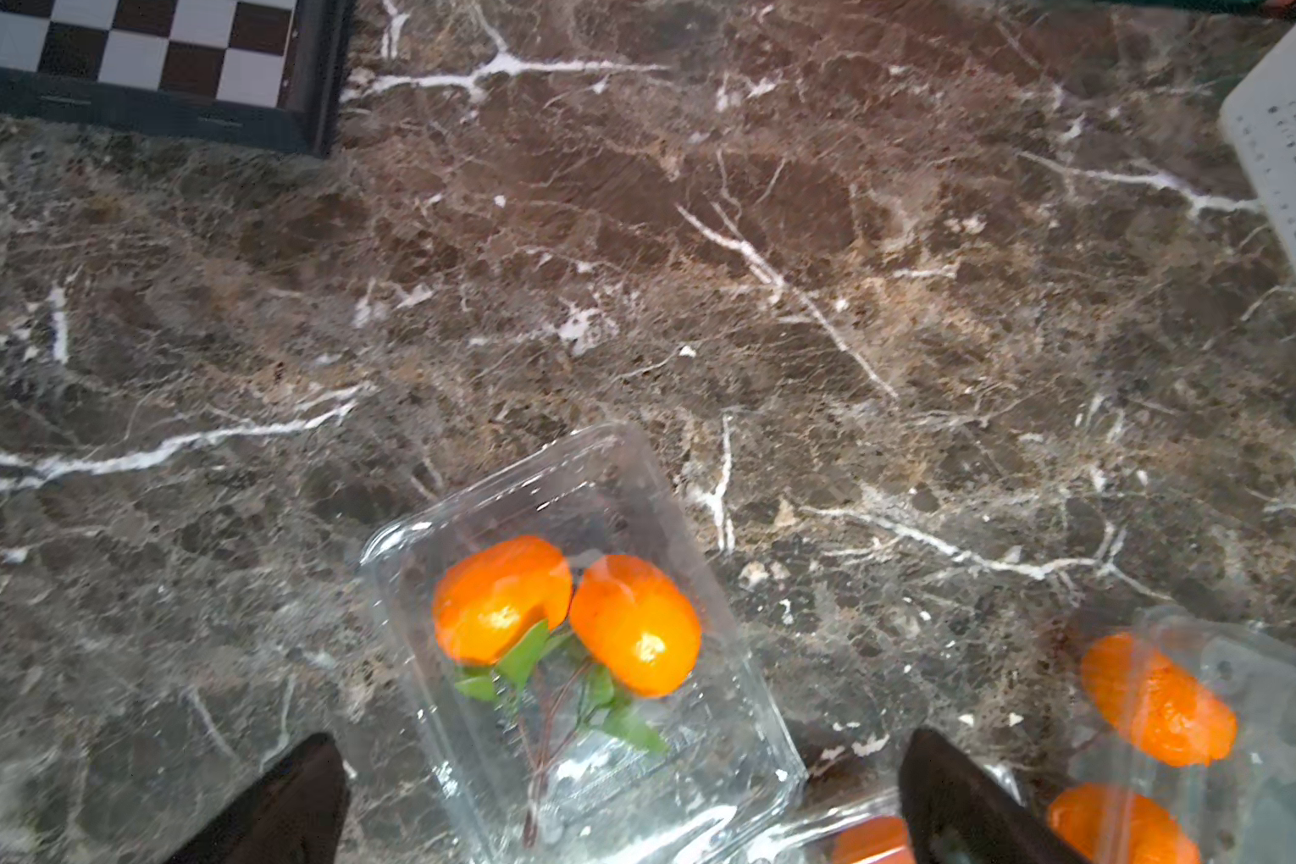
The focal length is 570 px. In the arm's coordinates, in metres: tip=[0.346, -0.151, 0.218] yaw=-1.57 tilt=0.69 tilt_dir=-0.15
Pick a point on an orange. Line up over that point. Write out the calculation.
Orange: pixel (634, 620)
Spot straight below the gripper: (568, 636)
Error right in the picture ≈ 0.026 m
Error up in the picture ≈ 0.010 m
Picture right, in the arm's axes = (cos(yaw), sin(yaw)) = (cos(-1.57), sin(-1.57)) = (0.001, -1.000)
Picture up, in the arm's axes = (-sin(yaw), cos(yaw)) = (1.000, 0.001)
Move = error right · picture right + error up · picture up = 0.026 · (0.001, -1.000) + 0.010 · (1.000, 0.001) = (0.010, -0.026) m
Goal = tip + move = (0.346, -0.151) + (0.010, -0.026) = (0.356, -0.177) m
Length of the move = √(0.010² + (-0.026)²) = 0.028 m
Lined up before moving (within 0.02 m)? 0.028 ≥ 0.02, so no
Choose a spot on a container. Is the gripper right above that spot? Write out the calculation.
Container: pixel (634, 815)
Spot straight below the gripper: (568, 636)
Error right in the picture ≈ 0.035 m
Error up in the picture ≈ -0.082 m
Picture right, in the arm's axes = (cos(yaw), sin(yaw)) = (cos(-1.57), sin(-1.57)) = (0.001, -1.000)
Picture up, in the arm's axes = (-sin(yaw), cos(yaw)) = (1.000, 0.001)
Move = error right · picture right + error up · picture up = 0.035 · (0.001, -1.000) + (-0.082) · (1.000, 0.001) = (-0.082, -0.035) m
Goal = tip + move = (0.346, -0.151) + (-0.082, -0.035) = (0.264, -0.186) m
Length of the move = √((-0.082)² + (-0.035)²) = 0.089 m
Lined up (within 0.02 m)? 0.089 ≥ 0.02, so no
